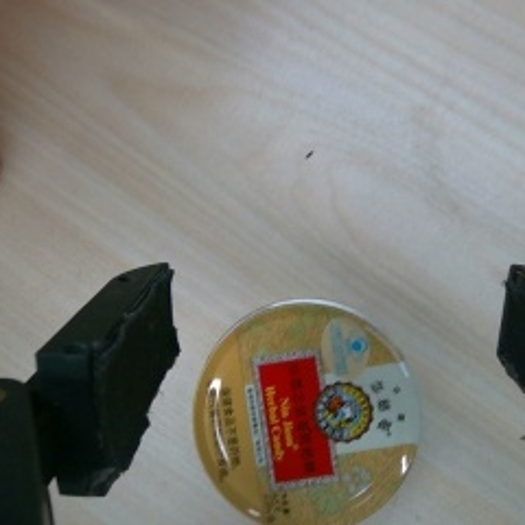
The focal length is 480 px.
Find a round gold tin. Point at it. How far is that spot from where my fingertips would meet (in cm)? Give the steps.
Where the fingertips would meet: pixel (332, 289), depth ≈ 11.2 cm
Round gold tin: pixel (311, 407), depth ≈ 14.2 cm
Forward = object depth - fingertip depth = 14.2 - 11.2 = 3.0 cm
Right of the fingertips ≈ -0.4 cm
Down from the fingertips ≈ 3.7 cm
Total distance = √(forward² + right² + down²) = √(3.0² + (-0.4)² + 3.7²) = 4.8 cm
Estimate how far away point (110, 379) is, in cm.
7.0
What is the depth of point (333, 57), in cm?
17.6
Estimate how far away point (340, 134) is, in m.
0.17
